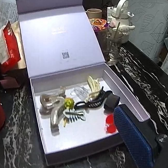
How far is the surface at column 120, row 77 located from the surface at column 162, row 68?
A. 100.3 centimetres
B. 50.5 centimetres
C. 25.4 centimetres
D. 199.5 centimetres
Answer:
C
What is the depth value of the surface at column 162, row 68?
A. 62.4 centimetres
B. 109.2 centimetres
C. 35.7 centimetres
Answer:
A
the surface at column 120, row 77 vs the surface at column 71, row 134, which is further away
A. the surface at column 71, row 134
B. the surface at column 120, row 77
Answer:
B
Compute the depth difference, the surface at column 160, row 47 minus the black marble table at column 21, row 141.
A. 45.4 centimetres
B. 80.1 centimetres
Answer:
A
